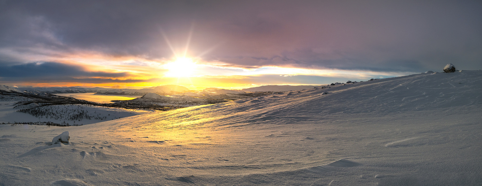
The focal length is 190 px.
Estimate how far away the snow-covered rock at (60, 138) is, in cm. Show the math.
Endpoints: (53, 138), (69, 138)
True size ≈ 36.4 cm
Size in pixels = 69 − 53 = 16 px
Depth = focal length × true size / size in pixels = 190 × 36.4 / 16 = 432.2 cm
